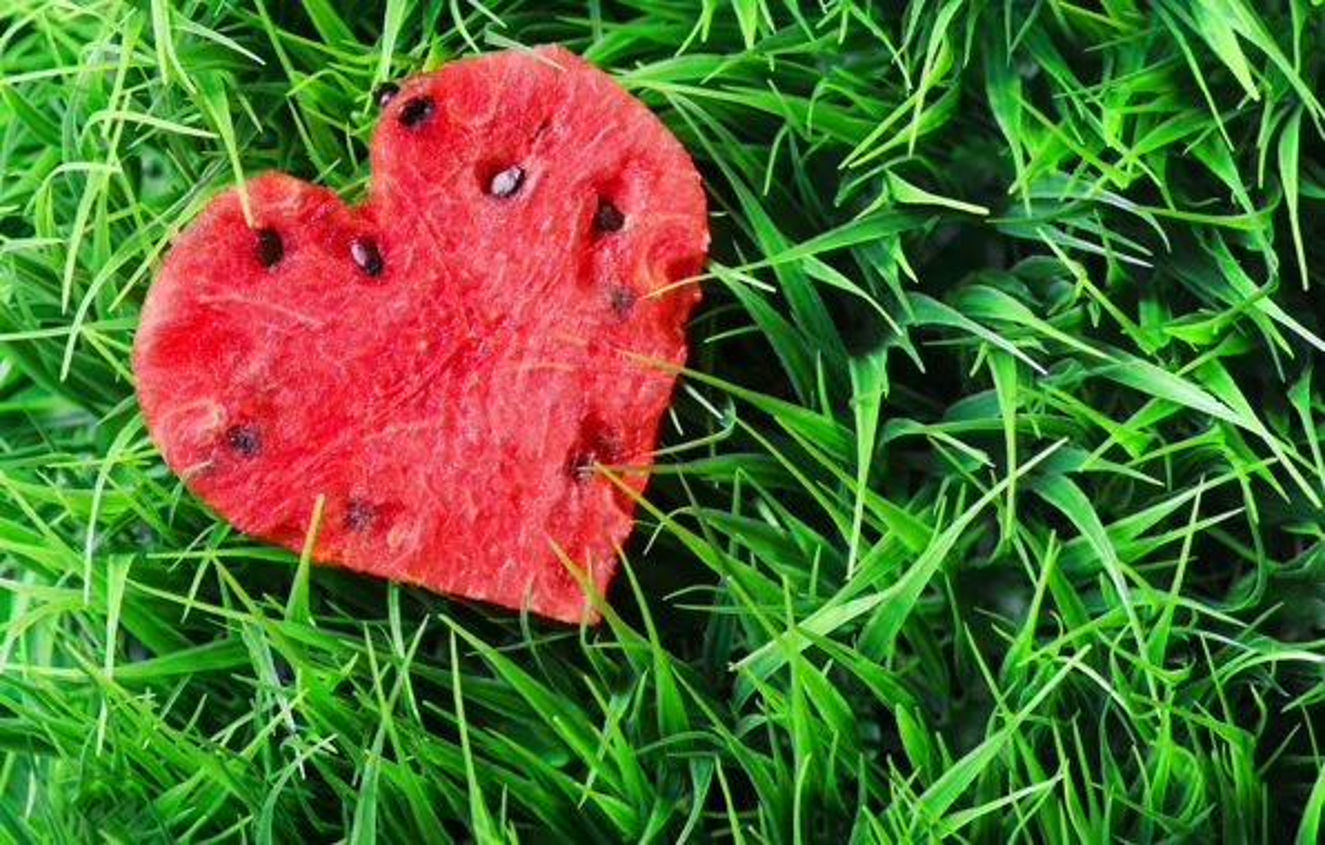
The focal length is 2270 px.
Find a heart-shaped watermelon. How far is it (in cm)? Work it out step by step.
Pixel: (441, 336)
Opposite edges: (210, 501), (685, 154)
Apparent span = √((685 - 210)² + (501 - 154)²) = 588 px
Actual span ≈ 15.0 cm
Depth = focal length · actual span / apparent span = 2270 · 15.0 / 588 = 57.9 cm
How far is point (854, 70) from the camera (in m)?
0.590
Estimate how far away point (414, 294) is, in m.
0.580
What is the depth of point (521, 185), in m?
0.583
